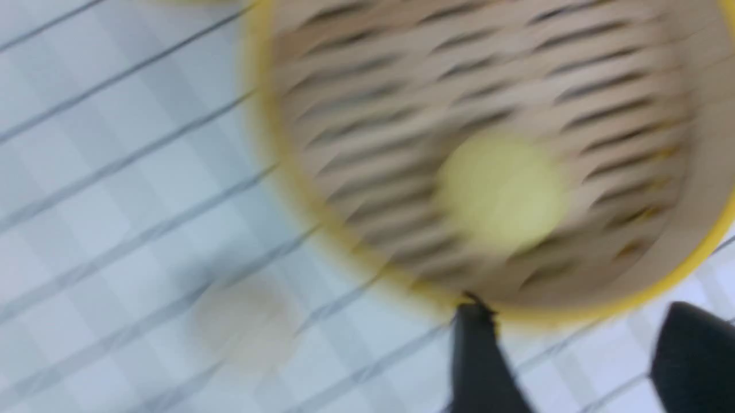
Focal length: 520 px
How far is the surface at (155, 347) located from the yellow bun located at (499, 191)? Report lengths in centimeters.
about 18.2 cm

Now find how far the surface at (546, 164) is from the surface at (438, 218). Report lengths in centimeters.
about 5.2 cm

Tell me the distance between the camera and the yellow bun located at (499, 191). Report lengths in centimeters.
about 21.4 cm

Which is closer to where the photo was taken from, the surface at (546, 164) or the surface at (227, 257)?
the surface at (546, 164)

Is the surface at (409, 209) nearer than 10 cm to the camera or not?
nope

Where along the depth axis is the surface at (438, 218), counting from the camera? Report lengths in centimeters.
about 23.5 cm

